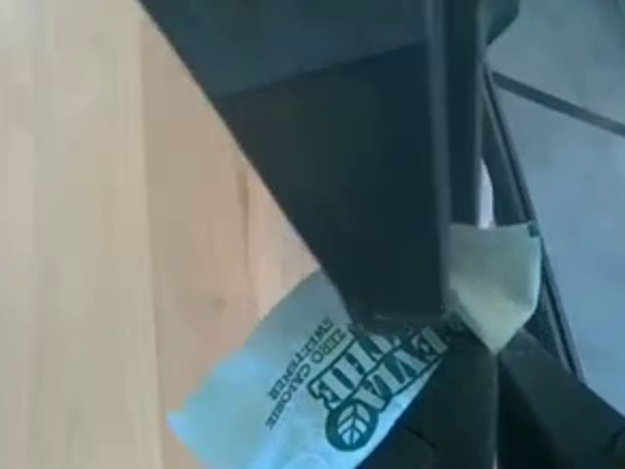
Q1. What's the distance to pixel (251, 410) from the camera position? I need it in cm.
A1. 11.3

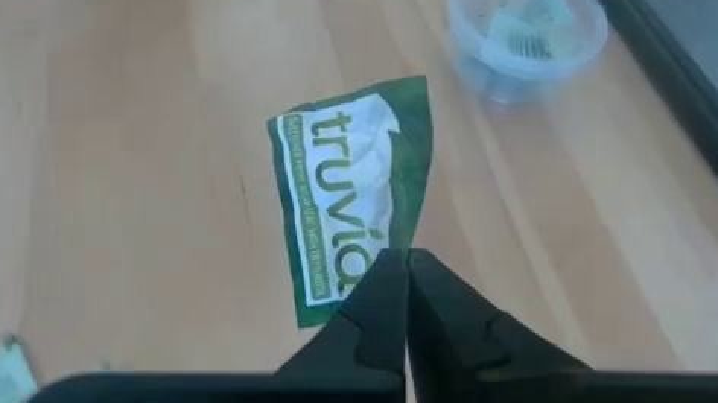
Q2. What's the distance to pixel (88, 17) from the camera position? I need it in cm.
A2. 34.5

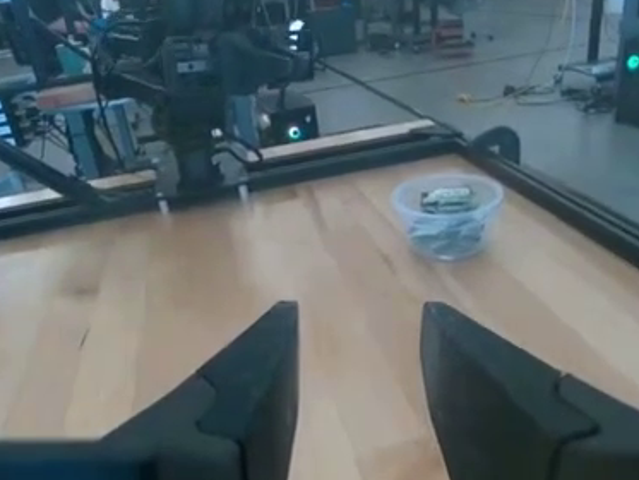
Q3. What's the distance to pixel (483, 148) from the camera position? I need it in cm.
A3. 75.1

